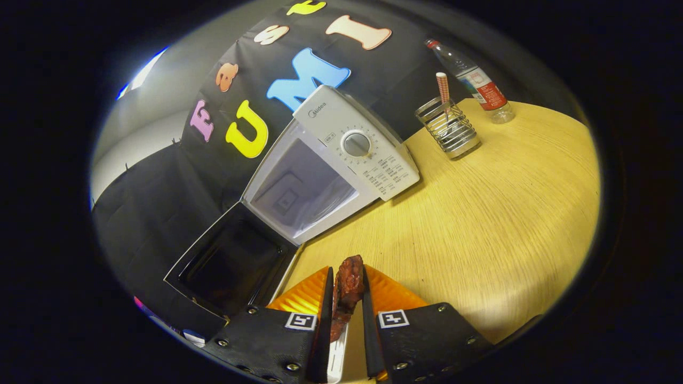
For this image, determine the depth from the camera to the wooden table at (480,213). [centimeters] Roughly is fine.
Approximately 14 centimeters

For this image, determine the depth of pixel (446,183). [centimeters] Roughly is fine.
Approximately 23 centimeters

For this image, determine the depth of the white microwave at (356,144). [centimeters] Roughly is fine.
Approximately 24 centimeters

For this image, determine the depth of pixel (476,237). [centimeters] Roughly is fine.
Approximately 13 centimeters

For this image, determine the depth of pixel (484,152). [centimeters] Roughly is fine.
Approximately 20 centimeters

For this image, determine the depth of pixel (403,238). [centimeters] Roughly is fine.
Approximately 22 centimeters

